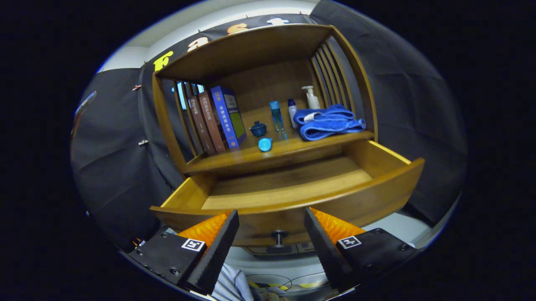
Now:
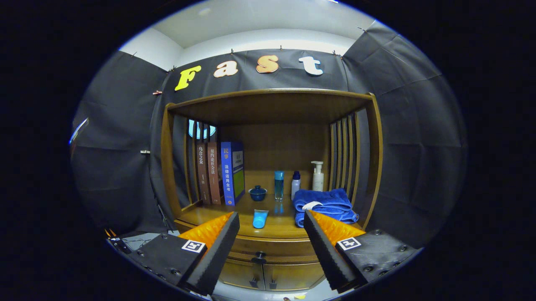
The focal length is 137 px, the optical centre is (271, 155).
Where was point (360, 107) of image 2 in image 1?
[327, 36]
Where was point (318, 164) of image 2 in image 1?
[309, 88]
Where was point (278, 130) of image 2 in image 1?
[262, 71]
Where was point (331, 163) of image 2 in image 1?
[322, 90]
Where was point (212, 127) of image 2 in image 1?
[199, 85]
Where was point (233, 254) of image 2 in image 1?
[248, 189]
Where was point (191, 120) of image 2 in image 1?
[178, 81]
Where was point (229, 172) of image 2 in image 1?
[225, 112]
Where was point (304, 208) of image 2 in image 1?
[305, 119]
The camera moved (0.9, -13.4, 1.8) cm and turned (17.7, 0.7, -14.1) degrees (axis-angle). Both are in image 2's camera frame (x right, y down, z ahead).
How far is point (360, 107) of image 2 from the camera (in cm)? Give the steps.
In image 1: (327, 36)
Lens distortion: too large to triangulate
Depth ≈ 30.6 cm
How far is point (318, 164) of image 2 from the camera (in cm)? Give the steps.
In image 1: (309, 88)
Lens distortion: too large to triangulate
Depth ≈ 49.2 cm
